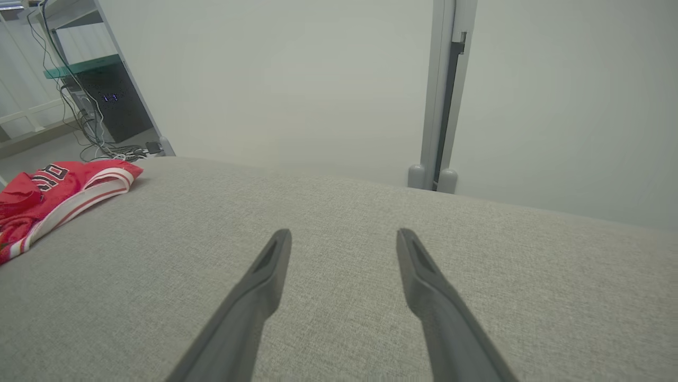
| 3D dist the spot at (44, 224) to the garment at (52, 194) | 2.3 in |
| nearest pick (the spot at (45, 321), the spot at (44, 224)) | The spot at (45, 321) |
| the garment at (52, 194) vs the spot at (384, 104) closest | The garment at (52, 194) |
| the spot at (260, 52) distance from lens | 25.1 in |
| d(the spot at (187, 62), the spot at (506, 234)) | 35.9 in |
